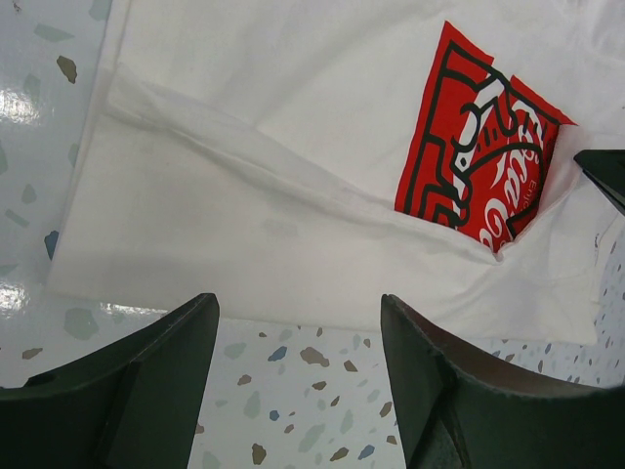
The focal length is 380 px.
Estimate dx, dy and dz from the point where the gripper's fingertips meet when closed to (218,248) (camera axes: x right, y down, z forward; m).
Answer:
(-0.055, -0.017, 0.093)

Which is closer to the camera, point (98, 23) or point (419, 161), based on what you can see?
point (98, 23)

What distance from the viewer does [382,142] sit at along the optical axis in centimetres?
29.4

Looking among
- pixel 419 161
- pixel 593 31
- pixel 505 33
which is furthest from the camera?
pixel 593 31

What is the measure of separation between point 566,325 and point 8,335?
1.958ft

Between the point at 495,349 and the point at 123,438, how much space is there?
0.439 metres

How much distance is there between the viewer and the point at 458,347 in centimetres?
9.2

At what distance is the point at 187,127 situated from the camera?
0.219 meters

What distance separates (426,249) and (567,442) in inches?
11.91

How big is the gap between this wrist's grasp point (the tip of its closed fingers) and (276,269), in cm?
11.9

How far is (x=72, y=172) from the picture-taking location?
0.194 meters

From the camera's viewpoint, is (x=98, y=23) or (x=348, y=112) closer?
(x=98, y=23)

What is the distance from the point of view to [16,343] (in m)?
0.194

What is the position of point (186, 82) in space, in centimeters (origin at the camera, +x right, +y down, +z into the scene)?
(-7.5, -8.8, 21.5)

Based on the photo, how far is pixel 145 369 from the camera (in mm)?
83

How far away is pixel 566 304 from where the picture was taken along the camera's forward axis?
0.504m

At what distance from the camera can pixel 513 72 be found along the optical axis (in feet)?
1.188

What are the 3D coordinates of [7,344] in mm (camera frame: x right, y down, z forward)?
(-159, 54, 192)

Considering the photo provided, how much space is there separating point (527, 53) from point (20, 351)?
466 mm

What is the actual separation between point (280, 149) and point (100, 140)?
0.343 ft

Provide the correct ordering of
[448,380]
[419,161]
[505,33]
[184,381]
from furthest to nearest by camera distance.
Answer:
[505,33]
[419,161]
[184,381]
[448,380]

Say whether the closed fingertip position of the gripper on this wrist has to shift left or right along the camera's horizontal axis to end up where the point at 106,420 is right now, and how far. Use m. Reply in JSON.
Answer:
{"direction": "left", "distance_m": 0.030}

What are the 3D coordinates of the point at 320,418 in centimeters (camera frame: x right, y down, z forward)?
(0.2, 14.8, 31.0)

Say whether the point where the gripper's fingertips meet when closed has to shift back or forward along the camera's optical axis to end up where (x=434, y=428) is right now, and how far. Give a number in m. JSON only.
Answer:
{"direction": "back", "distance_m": 0.065}

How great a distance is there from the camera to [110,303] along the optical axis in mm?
214

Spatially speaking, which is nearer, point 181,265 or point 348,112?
point 181,265

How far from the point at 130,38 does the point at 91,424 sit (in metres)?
0.201
